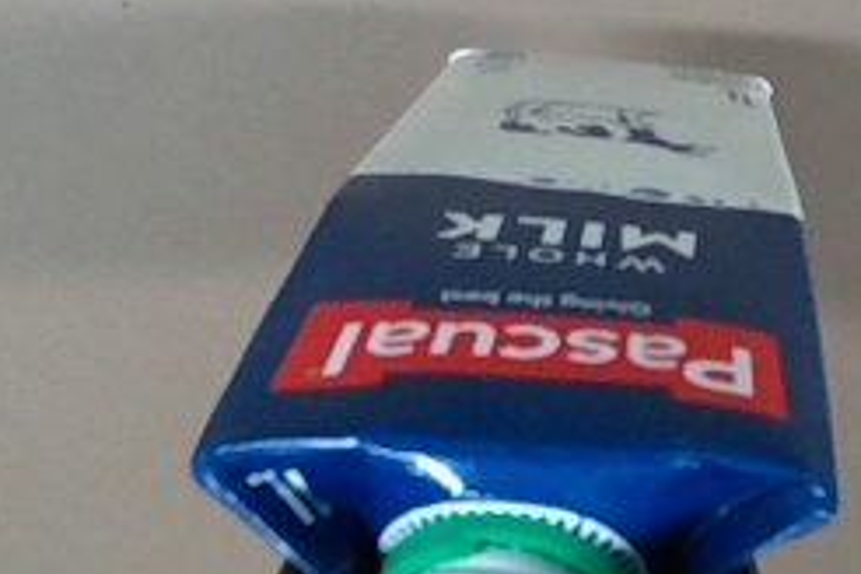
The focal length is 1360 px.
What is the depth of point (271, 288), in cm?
44.7
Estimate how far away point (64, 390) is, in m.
0.460
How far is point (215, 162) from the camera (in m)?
0.436
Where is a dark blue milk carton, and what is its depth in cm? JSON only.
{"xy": [516, 414], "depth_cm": 14.4}
